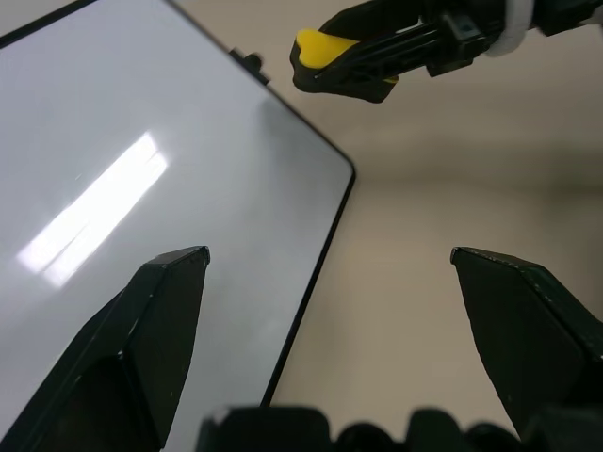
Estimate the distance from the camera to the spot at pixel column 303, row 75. around 21.2 cm
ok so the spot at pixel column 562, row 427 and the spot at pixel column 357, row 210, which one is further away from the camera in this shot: the spot at pixel column 357, row 210
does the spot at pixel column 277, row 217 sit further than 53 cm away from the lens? no
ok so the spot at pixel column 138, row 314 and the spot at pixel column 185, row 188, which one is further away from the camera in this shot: the spot at pixel column 185, row 188
